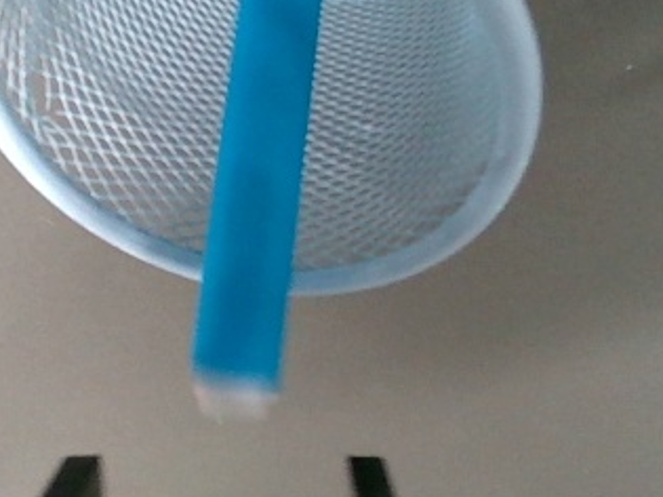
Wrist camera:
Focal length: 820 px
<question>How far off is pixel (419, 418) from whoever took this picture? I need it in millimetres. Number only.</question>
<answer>375</answer>
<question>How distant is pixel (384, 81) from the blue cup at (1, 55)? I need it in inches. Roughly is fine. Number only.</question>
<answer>3</answer>
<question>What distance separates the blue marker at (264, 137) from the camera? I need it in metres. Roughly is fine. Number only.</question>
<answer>0.13</answer>
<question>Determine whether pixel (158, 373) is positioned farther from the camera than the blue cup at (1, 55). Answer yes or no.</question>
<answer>Yes.</answer>
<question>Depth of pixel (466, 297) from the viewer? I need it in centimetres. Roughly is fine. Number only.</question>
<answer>30</answer>
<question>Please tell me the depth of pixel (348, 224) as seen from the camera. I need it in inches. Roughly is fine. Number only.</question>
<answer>6</answer>
